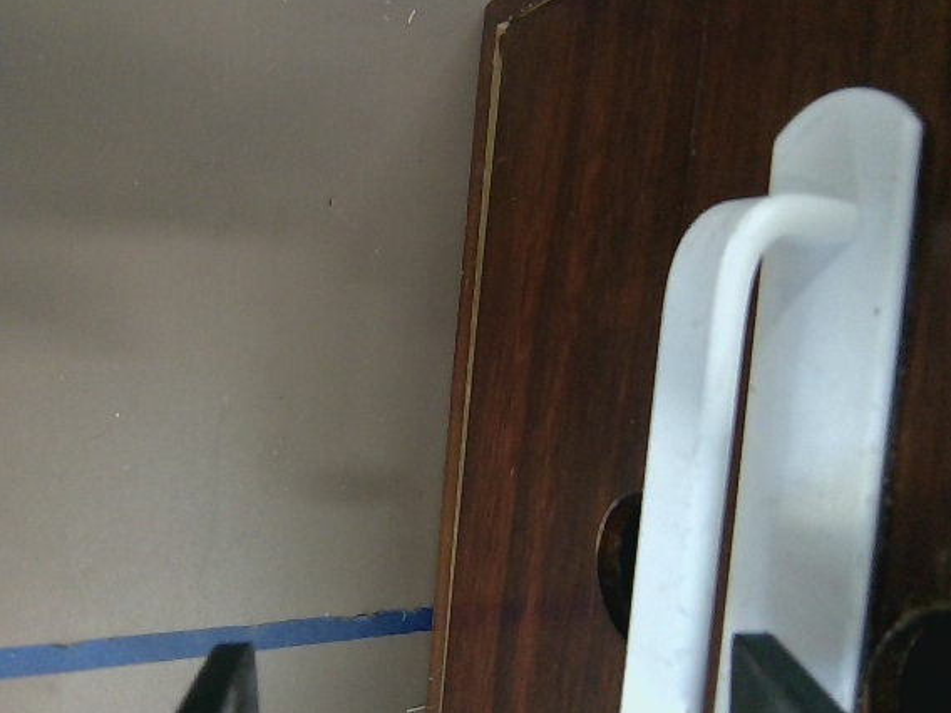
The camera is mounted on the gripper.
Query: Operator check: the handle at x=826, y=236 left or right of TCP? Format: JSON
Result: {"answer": "right"}
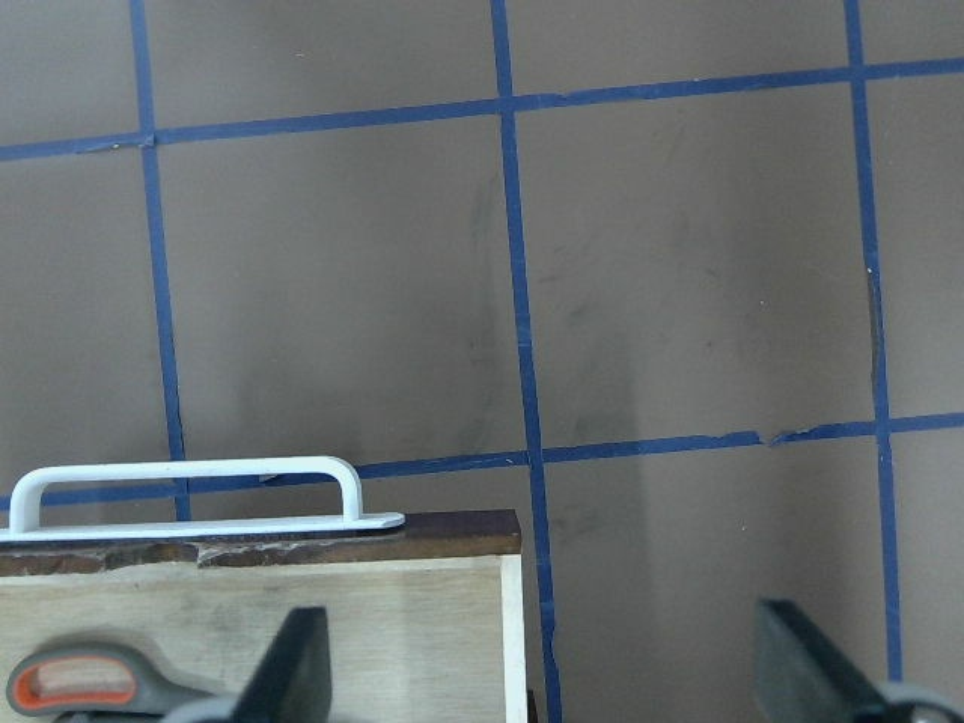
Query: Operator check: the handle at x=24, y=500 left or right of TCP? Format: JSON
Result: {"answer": "left"}
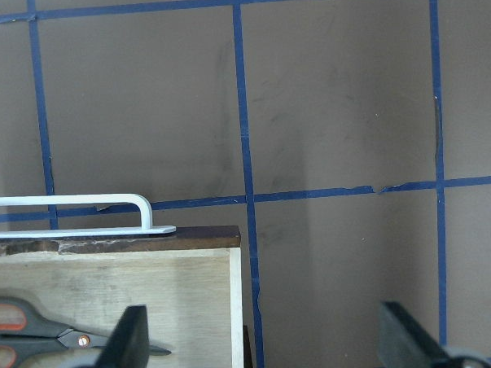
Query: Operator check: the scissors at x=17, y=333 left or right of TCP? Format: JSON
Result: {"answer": "left"}
